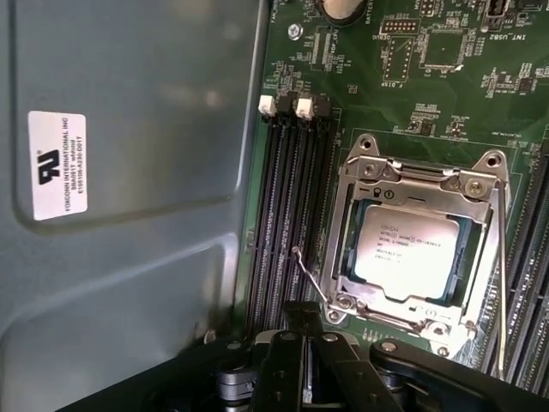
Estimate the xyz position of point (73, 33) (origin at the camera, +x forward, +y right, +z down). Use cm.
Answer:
(9.2, -5.5, -4.9)

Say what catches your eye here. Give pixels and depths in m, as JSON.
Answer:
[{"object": "grey case wall", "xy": [129, 171], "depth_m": 0.120}, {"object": "cpu cover", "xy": [412, 178], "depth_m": 0.156}]

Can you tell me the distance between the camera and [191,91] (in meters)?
0.142

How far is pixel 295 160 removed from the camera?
18.4 centimetres

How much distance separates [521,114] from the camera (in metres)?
0.141

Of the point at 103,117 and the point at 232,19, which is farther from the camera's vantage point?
the point at 232,19

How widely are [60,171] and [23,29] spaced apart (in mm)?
36

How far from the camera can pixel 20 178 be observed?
0.287ft

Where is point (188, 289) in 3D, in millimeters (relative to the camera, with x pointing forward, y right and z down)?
(175, -45, 41)

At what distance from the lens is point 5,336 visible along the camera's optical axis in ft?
0.307

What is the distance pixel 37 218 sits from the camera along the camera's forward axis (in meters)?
0.094

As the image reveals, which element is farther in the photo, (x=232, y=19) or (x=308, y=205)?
(x=308, y=205)

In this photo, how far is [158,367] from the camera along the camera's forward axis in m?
0.095

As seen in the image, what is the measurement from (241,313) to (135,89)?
0.145 m

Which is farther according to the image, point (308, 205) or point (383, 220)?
point (308, 205)

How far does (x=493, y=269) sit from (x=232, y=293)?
141 mm

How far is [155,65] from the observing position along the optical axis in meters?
0.121

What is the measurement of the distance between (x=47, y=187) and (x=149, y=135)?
0.136ft
